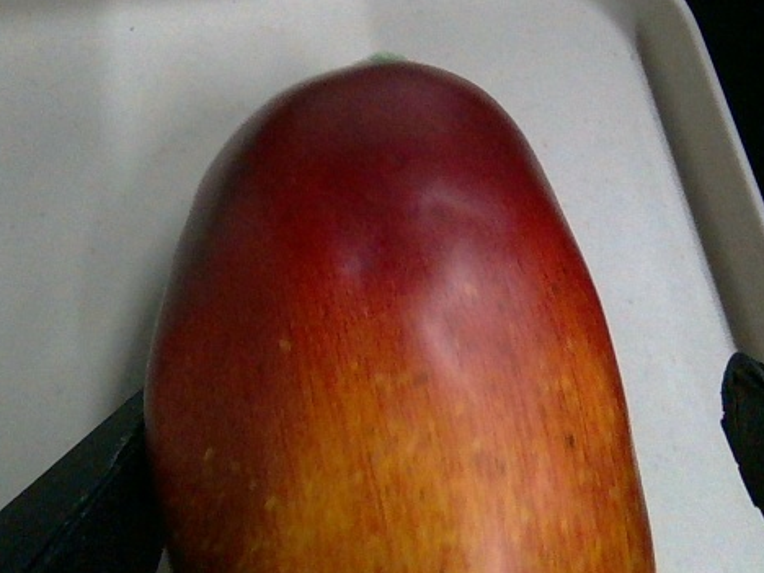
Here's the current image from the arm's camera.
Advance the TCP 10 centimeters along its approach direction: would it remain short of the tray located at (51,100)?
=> No
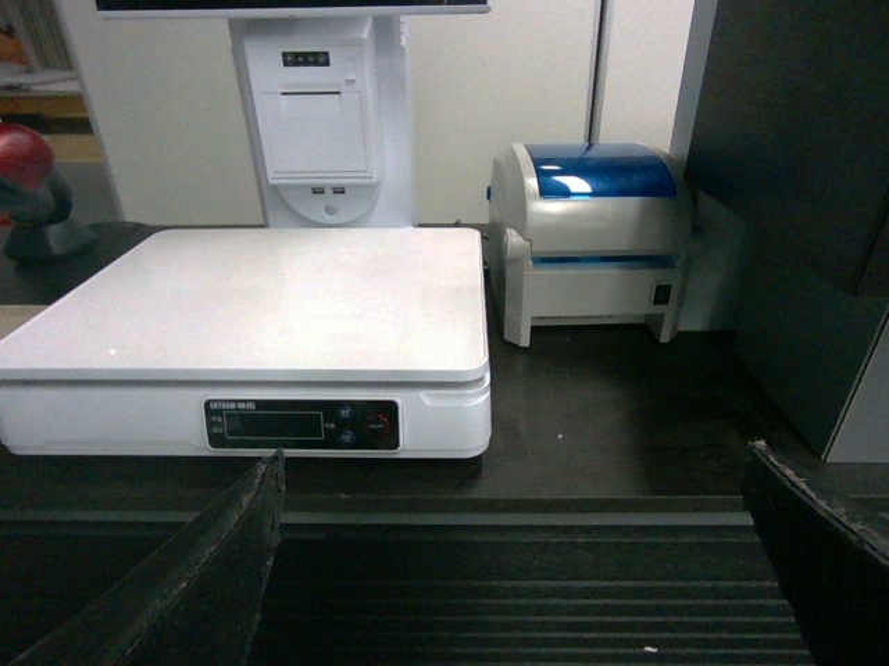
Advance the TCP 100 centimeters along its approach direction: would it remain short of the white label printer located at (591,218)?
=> No
